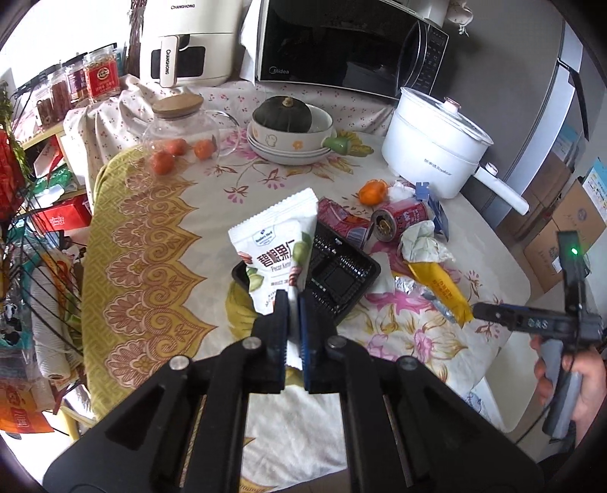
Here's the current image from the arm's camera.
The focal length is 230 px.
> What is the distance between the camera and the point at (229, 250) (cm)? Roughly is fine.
around 28 centimetres
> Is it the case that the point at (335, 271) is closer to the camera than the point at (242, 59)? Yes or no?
yes
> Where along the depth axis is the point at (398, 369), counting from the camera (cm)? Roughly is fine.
around 6 centimetres
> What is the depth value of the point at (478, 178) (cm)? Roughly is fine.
around 40 centimetres
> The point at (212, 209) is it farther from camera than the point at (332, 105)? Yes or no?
no
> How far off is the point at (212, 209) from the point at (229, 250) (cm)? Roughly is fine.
around 8 centimetres
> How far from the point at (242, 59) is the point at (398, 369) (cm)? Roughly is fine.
around 64 centimetres
